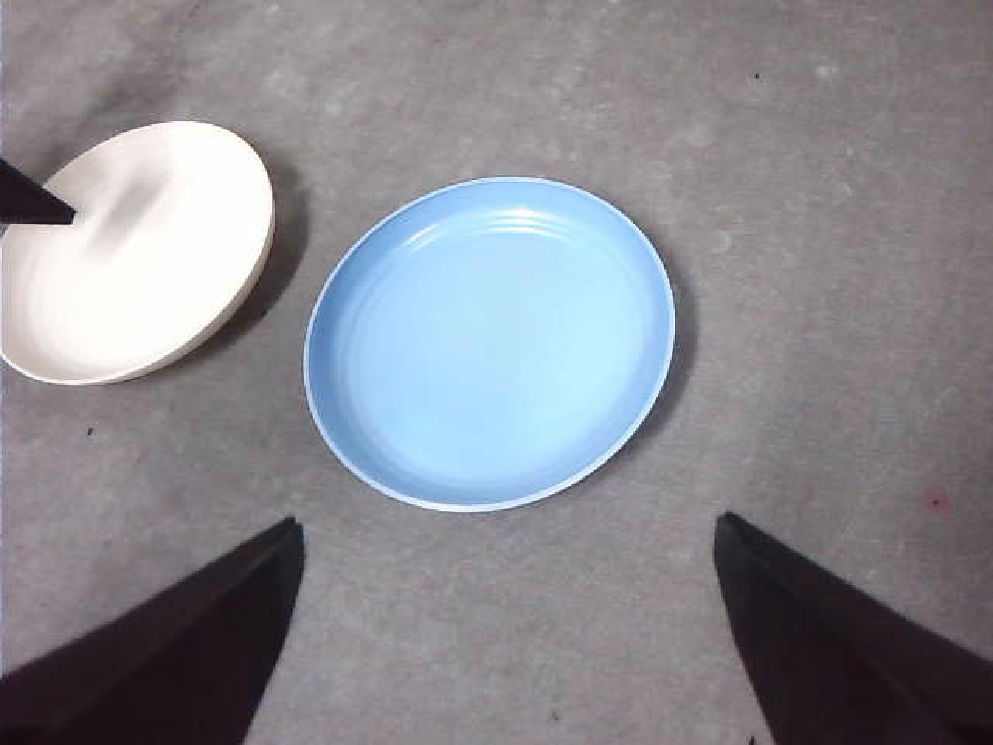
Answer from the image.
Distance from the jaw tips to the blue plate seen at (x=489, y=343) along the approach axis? 26.3cm or so.
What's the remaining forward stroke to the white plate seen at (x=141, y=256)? Close to 34.5cm.
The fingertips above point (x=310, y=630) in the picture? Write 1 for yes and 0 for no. 1.
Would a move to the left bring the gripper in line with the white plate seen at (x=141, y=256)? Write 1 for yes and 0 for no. 1
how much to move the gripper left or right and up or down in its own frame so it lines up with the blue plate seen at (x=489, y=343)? In the gripper's own frame, pointing the fingers straight at the blue plate seen at (x=489, y=343) calls for a shift of 1.1cm left and 5.5cm down.
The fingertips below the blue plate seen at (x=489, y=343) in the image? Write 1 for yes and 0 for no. 1.
